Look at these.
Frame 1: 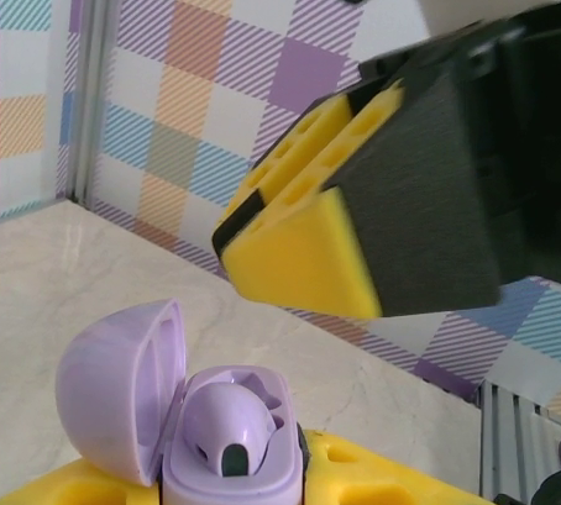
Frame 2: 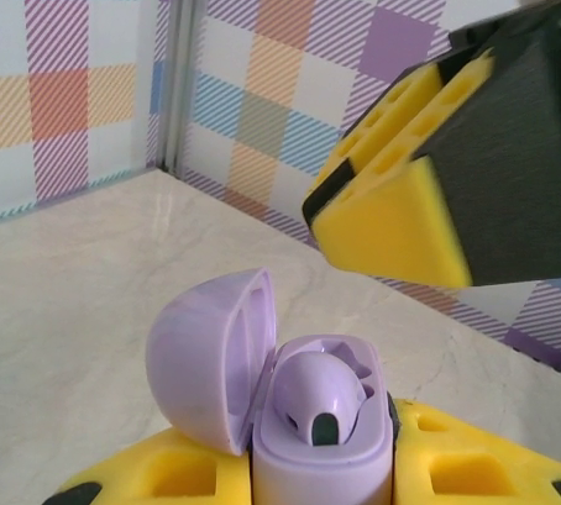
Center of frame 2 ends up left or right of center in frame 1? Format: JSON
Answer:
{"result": "left"}
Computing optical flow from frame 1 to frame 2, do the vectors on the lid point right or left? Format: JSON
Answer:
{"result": "right"}
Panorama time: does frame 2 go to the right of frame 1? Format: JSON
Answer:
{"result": "no"}
